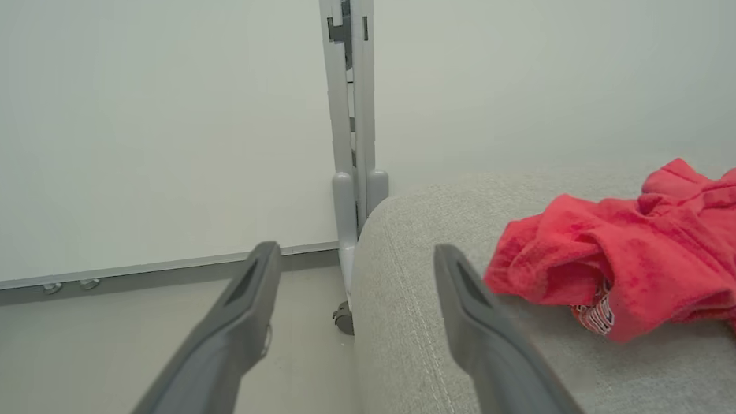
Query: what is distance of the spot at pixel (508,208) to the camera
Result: 37.7 centimeters
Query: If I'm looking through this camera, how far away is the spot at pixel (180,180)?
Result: 69.8 centimeters
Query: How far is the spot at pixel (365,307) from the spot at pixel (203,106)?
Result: 46.4 centimeters
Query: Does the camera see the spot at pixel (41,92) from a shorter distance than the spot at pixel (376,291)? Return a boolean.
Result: False
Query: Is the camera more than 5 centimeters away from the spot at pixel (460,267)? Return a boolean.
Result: True
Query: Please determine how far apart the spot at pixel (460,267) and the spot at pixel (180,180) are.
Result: 70.8 centimeters
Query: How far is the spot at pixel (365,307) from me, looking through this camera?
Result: 38.8 centimeters
